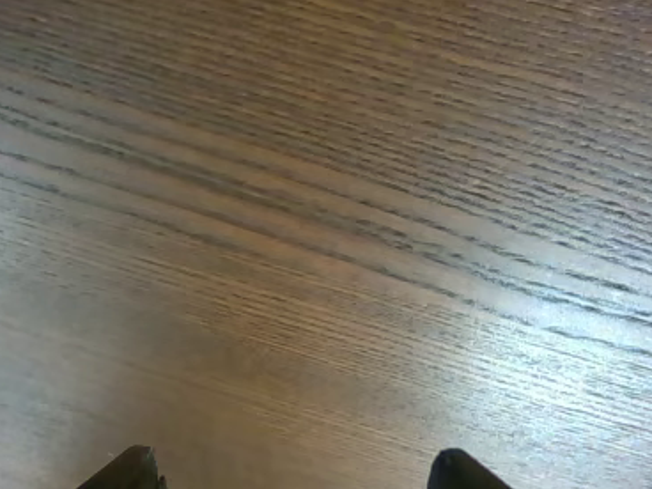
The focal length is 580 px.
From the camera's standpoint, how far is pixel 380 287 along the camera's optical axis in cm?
18.0

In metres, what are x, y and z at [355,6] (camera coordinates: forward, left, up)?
(0.139, -0.007, 0.057)

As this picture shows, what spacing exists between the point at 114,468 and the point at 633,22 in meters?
0.138

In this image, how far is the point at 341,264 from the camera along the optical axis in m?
0.178

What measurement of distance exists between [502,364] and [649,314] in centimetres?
4.4

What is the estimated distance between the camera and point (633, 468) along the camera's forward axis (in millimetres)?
202

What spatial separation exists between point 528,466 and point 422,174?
12.2cm

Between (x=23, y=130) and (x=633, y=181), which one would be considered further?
(x=23, y=130)

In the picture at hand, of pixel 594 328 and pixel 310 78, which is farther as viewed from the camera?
pixel 594 328

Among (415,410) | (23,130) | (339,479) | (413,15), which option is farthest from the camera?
(339,479)

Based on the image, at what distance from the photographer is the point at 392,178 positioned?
0.160 metres

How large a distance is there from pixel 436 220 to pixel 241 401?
106 mm

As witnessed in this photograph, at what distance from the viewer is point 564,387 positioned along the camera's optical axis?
18.8cm

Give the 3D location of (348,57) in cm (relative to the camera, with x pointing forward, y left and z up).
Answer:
(14.5, -0.5, 4.6)

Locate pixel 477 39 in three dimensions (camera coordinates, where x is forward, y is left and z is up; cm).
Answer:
(13.9, -3.5, 4.8)

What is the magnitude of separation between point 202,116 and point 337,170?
0.040 metres

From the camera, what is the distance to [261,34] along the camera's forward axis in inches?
5.75

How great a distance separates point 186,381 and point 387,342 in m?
0.081

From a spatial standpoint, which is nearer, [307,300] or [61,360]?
[307,300]

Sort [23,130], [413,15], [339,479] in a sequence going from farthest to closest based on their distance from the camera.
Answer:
[339,479] > [23,130] > [413,15]

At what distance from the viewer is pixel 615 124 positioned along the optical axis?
14.4 cm

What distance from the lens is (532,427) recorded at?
200 mm

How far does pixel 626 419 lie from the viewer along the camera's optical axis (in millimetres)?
191
